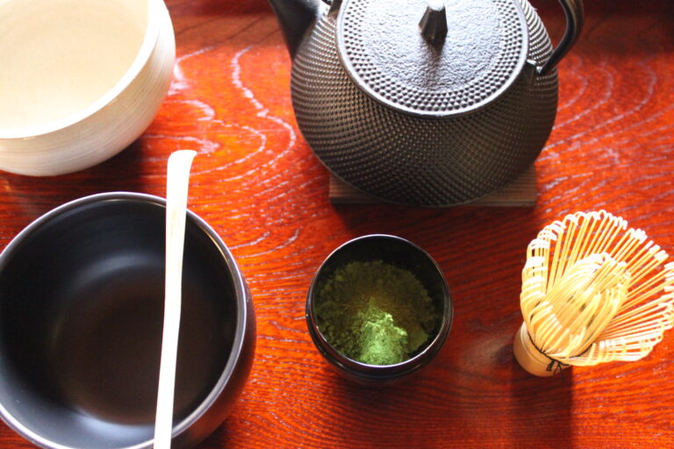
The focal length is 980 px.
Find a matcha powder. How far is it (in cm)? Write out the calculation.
Position in the image: (375, 312)
Opposite edges: (316, 297), (436, 328)
Apparent size = sqrt((436 - 316)^2 + (328 - 297)^2) = 124 px
Actual size ≈ 6.2 cm
Distance = focal length * actual size / apparent size = 980 * 6.2 / 124 = 49.0 cm
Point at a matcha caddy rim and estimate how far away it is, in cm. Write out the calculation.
Position in the image: (377, 317)
Opposite edges: (374, 381), (390, 236)
Apparent size = sqrt((390 - 374)^2 + (381 - 236)^2) = 146 px
Actual size ≈ 7.3 cm
Distance = focal length * actual size / apparent size = 980 * 7.3 / 146 = 49.0 cm
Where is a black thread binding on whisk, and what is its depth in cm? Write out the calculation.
Position in the image: (553, 363)
Opposite edges: (527, 332), (561, 371)
Apparent size = sqrt((561 - 527)^2 + (371 - 332)^2) = 52 px
Actual size ≈ 2.6 cm
Distance = focal length * actual size / apparent size = 980 * 2.6 / 52 = 49.0 cm
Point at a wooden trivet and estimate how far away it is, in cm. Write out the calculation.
Position in the image: (498, 197)
Opposite edges: (329, 194), (534, 192)
Apparent size = sqrt((534 - 329)^2 + (194 - 192)^2) = 205 px
Actual size ≈ 11.1 cm
Distance = focal length * actual size / apparent size = 980 * 11.1 / 205 = 53.1 cm
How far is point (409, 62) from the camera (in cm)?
47.2
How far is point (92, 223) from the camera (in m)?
0.492
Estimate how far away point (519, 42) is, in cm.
47.8
